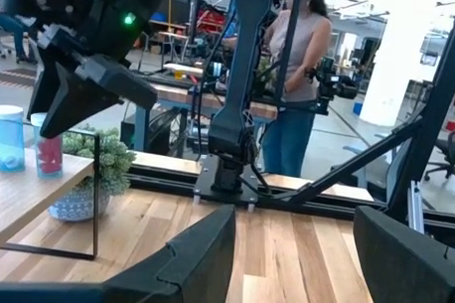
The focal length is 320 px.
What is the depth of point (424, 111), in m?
0.59
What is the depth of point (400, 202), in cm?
66.5
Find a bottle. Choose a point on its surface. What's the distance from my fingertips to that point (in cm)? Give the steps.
Where the fingertips would meet: pixel (301, 221), depth ≈ 11.0 cm
Bottle: pixel (5, 114), depth ≈ 30.7 cm
Forward = object depth - fingertip depth = 30.7 - 11.0 = 19.7 cm
Right of the fingertips ≈ -26.6 cm
Down from the fingertips ≈ -6.8 cm
Distance = √(forward² + right² + down²) = √(19.7² + (-26.6)² + (-6.8)²) = 33.8 cm
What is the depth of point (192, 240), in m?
0.08
